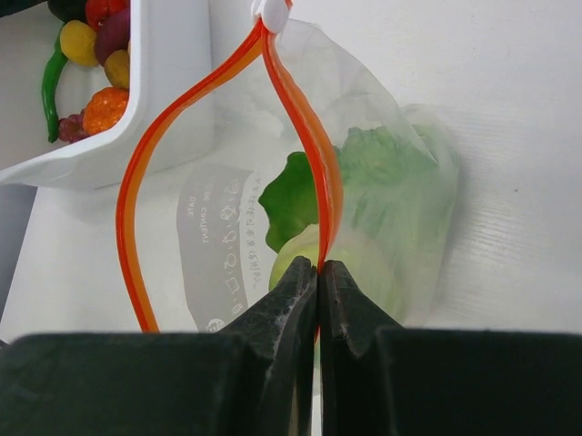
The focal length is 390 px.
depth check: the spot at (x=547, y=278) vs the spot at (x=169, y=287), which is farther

the spot at (x=169, y=287)

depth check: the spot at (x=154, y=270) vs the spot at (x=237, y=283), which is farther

the spot at (x=154, y=270)

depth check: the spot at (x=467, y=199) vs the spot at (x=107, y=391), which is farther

the spot at (x=467, y=199)

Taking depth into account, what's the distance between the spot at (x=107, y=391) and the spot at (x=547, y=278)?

Straight line: 14.5 in.

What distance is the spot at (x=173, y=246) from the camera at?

Depth: 20.6 in.

